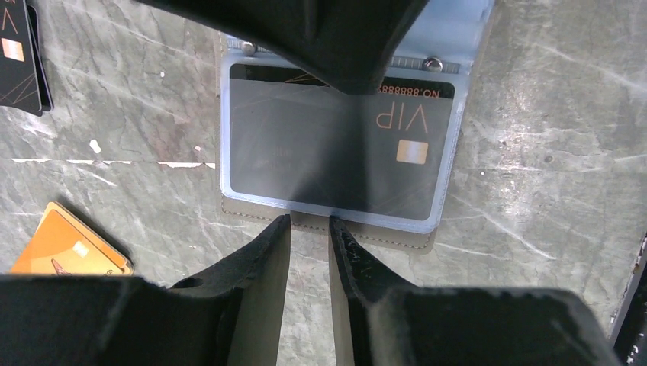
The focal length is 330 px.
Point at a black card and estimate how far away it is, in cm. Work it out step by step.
Location: (331, 149)
Edges: (230, 132), (442, 152)
Size in pixels = sqrt((442 - 230)^2 + (152 - 132)^2) = 213 px
Physical size: about 8.6 cm
Distance from the camera = focal length * physical size / size in pixels = 330 * 8.6 / 213 = 13.3 cm
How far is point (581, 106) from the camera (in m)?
0.119
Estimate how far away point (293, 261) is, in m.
0.173
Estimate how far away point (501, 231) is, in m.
0.143
